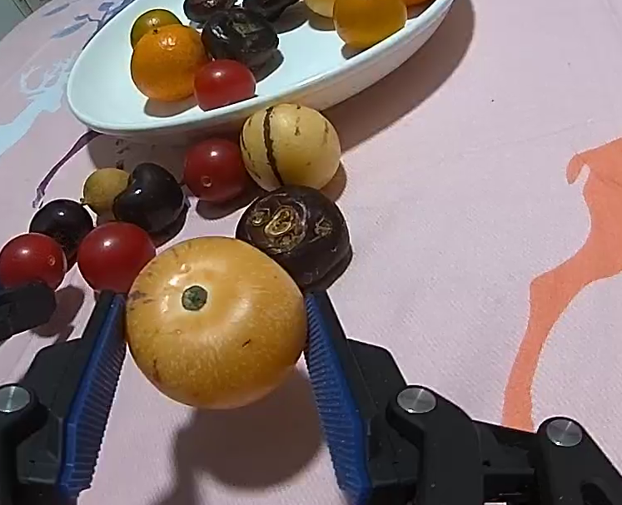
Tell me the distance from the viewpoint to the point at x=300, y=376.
around 0.159 m
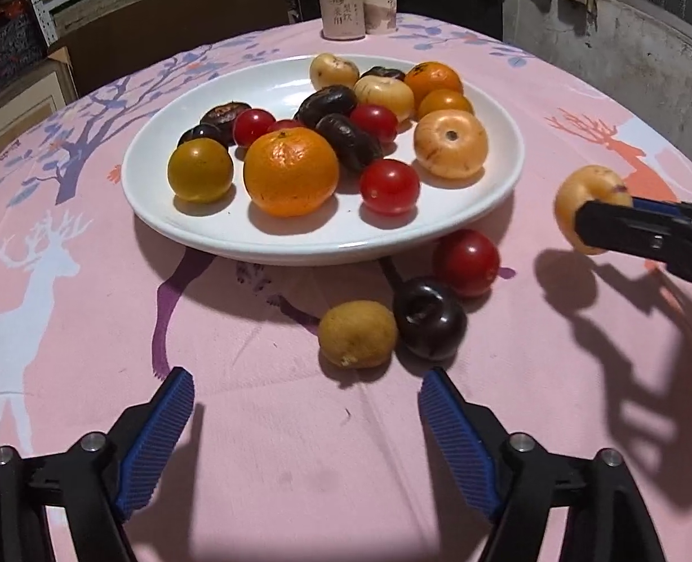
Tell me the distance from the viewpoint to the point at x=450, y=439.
around 0.091 m
